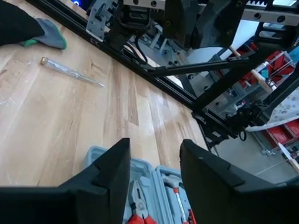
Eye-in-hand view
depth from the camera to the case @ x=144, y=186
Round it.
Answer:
Seen from the camera, the case @ x=144, y=186 lies at a depth of 31 cm.
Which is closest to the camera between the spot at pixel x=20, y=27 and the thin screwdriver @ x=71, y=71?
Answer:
Between the spot at pixel x=20, y=27 and the thin screwdriver @ x=71, y=71, the lens is nearest to the spot at pixel x=20, y=27.
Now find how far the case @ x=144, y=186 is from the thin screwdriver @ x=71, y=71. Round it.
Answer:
A string stretched from the thin screwdriver @ x=71, y=71 to the case @ x=144, y=186 would measure 25 cm.
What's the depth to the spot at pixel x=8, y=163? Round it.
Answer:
The photo places the spot at pixel x=8, y=163 at a depth of 21 cm.
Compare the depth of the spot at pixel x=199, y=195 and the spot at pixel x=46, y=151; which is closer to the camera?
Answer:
Of the spot at pixel x=199, y=195 and the spot at pixel x=46, y=151, the shallower in depth is the spot at pixel x=199, y=195.
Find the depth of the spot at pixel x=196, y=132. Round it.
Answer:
The spot at pixel x=196, y=132 has a depth from the camera of 65 cm.
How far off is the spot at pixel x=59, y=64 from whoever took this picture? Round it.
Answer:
The camera depth at the spot at pixel x=59, y=64 is 37 cm.
